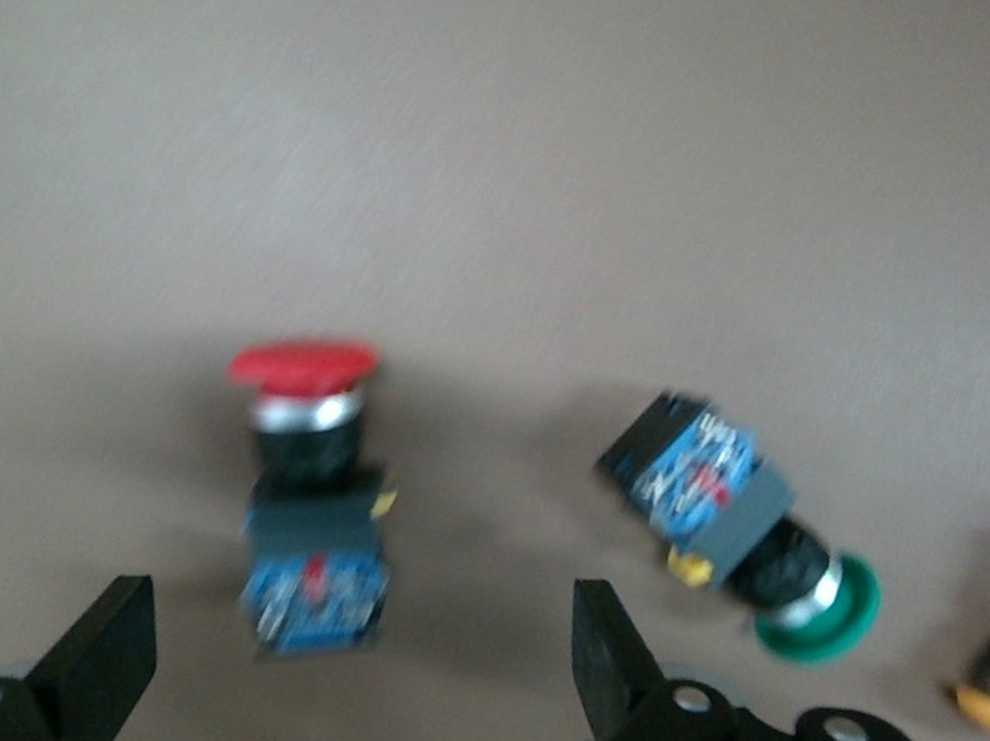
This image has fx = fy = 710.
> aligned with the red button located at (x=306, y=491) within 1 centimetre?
no
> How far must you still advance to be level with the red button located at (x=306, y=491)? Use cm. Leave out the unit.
2.3
